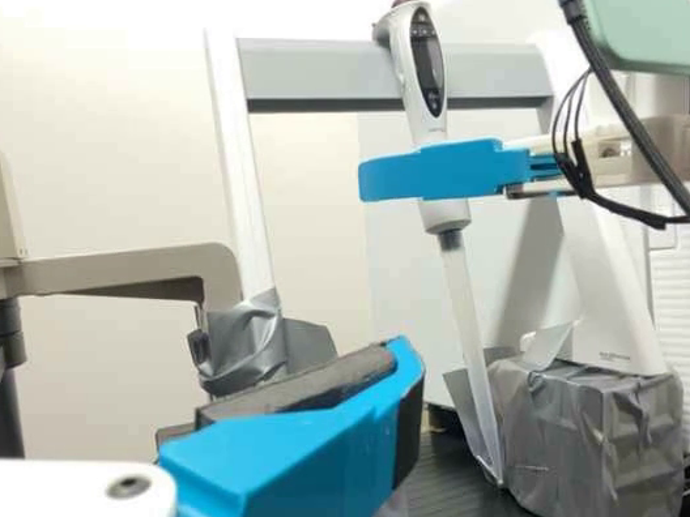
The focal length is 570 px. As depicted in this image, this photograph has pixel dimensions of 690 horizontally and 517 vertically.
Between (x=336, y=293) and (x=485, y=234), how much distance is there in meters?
0.460

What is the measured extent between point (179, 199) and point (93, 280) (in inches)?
21.95

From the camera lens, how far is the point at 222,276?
1.131 ft

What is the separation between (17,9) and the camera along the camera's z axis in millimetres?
806

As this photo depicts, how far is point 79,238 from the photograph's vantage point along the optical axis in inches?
31.99

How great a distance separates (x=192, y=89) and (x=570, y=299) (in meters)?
0.636

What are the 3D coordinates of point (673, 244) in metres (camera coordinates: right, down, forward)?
(0.254, -0.010, 0.449)

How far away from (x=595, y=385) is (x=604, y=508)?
3.34 inches

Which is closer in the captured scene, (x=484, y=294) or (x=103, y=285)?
(x=103, y=285)

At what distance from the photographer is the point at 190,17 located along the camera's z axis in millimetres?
881

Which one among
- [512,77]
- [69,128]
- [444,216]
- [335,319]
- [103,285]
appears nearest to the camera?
[103,285]

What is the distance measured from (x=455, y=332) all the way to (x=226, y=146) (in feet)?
1.154

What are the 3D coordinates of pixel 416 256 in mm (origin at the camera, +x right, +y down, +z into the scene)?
(83, -2, 665)

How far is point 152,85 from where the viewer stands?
2.804 feet

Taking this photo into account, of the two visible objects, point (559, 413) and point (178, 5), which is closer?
point (559, 413)

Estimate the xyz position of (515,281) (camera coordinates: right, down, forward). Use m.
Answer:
(0.164, 0.022, 0.554)

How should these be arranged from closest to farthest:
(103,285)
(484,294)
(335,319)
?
(103,285)
(484,294)
(335,319)

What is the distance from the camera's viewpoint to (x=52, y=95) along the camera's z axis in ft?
2.663

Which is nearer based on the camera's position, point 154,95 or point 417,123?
point 417,123

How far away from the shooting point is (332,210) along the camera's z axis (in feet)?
3.323

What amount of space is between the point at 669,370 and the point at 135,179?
713 millimetres

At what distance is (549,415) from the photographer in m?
0.438

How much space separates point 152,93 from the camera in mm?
854
